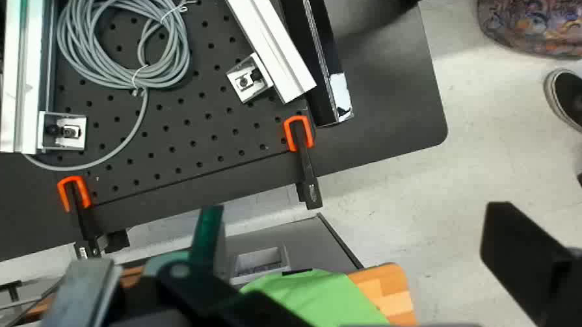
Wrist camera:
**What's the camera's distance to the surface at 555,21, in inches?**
45.6

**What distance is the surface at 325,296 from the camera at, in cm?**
68.8

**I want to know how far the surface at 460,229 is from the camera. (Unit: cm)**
128.1

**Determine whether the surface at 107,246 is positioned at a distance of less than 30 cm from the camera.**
no

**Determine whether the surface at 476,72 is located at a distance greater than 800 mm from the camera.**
yes

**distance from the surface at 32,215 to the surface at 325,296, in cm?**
40.5

